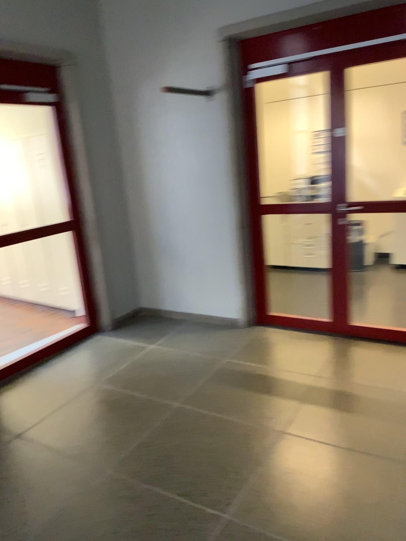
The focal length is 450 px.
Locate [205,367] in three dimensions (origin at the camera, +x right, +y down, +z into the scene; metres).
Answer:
(0.02, 0.78, 3.38)

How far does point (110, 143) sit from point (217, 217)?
4.11 ft

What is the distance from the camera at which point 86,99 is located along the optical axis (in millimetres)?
3949

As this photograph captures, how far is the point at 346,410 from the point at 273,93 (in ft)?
7.81

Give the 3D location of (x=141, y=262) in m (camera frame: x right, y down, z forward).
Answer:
(-0.60, -0.02, 4.48)

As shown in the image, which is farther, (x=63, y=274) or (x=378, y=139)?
(x=63, y=274)

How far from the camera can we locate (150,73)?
395cm

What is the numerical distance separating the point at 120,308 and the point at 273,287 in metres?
1.56

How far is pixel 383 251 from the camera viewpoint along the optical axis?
341cm

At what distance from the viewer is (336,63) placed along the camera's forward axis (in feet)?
10.5

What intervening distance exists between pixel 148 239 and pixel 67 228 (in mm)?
797

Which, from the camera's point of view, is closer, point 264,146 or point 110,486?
point 110,486

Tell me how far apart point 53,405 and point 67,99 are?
2.52 meters

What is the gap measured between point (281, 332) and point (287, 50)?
225 centimetres

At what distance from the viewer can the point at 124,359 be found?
3.65 metres

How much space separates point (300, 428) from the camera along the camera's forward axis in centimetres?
253

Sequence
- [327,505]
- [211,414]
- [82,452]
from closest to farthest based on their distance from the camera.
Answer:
[327,505] → [82,452] → [211,414]

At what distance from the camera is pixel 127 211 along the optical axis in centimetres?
443

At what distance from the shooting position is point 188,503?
81.3 inches

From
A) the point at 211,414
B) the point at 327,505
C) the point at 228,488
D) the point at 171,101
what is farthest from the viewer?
the point at 171,101

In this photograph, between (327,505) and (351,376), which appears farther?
(351,376)

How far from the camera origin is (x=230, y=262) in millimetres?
4035

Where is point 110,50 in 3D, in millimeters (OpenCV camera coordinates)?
(-839, -1949, 4090)
